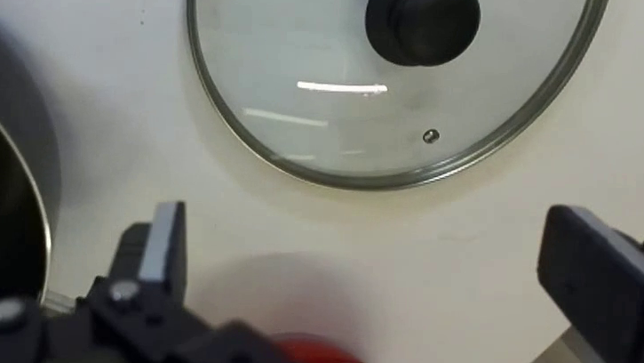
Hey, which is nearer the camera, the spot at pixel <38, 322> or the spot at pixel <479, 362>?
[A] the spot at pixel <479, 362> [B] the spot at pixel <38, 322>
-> B
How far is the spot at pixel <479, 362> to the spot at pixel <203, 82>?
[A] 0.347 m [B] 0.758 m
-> A
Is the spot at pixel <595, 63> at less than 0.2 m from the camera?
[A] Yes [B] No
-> B
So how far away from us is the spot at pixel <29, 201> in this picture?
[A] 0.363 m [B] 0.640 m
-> A
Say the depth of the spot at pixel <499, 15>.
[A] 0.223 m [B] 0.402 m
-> B
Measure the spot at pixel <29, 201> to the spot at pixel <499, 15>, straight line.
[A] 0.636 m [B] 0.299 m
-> B
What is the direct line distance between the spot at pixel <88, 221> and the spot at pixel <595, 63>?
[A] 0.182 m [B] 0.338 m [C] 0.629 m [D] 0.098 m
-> B
